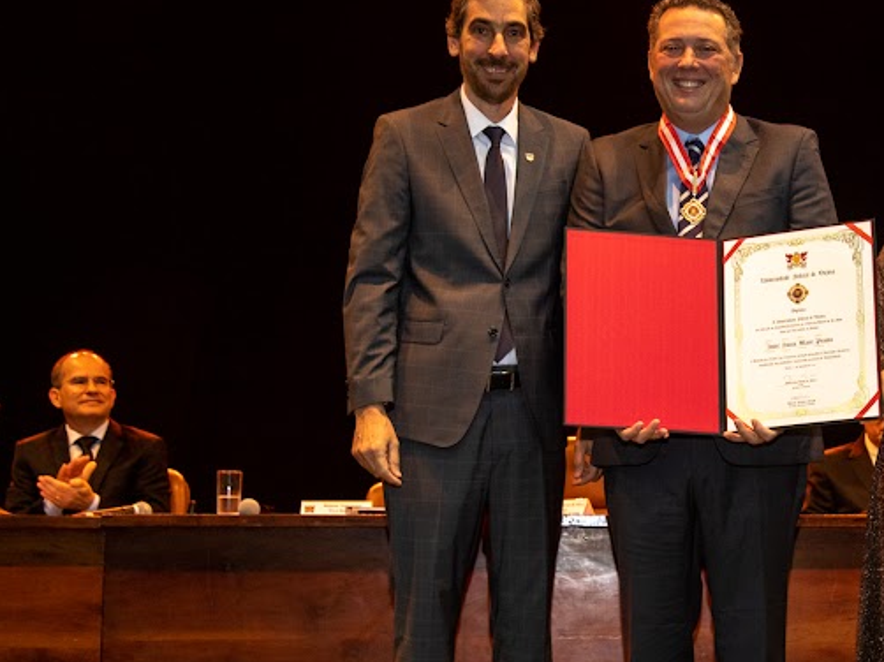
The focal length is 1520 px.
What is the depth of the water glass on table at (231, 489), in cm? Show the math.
Edge pixels: (229, 469), (228, 514)
Physical size: about 12.4 cm
Size in pixels = sqrt((229 - 228)^2 + (514 - 469)^2) = 45 px
Depth = focal length * physical size / size in pixels = 1520 * 12.4 / 45 = 418.8 cm
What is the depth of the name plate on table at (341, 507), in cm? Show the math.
Edge pixels: (299, 507), (383, 508)
Physical size: about 23.1 cm
Size in pixels = sqrt((383 - 299)^2 + (508 - 507)^2) = 84 px
Depth = focal length * physical size / size in pixels = 1520 * 23.1 / 84 = 418.0 cm
